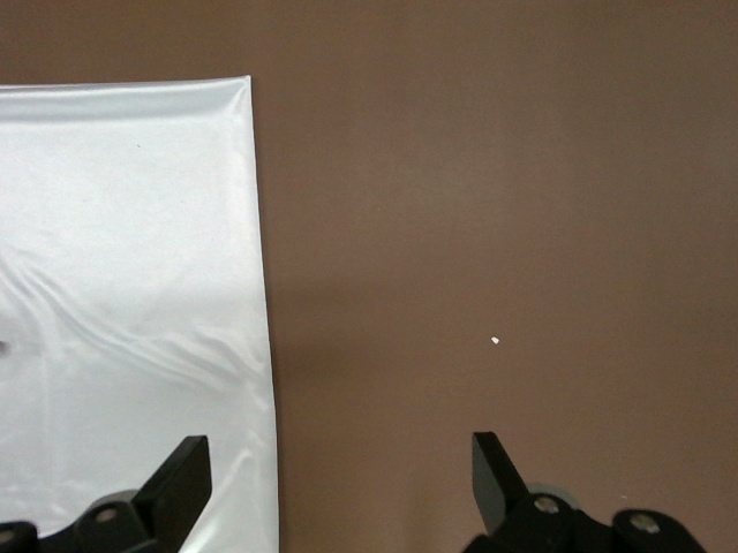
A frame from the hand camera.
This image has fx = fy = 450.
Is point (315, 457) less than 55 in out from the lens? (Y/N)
Y
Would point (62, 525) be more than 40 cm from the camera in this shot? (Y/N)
Y
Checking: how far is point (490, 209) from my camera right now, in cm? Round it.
The camera is 58 cm from point (490, 209).
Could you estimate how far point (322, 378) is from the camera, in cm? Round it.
Somewhere near 60 cm.
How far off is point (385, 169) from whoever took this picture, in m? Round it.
About 0.58 m.
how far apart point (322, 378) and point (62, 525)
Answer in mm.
Roughly 419 mm.
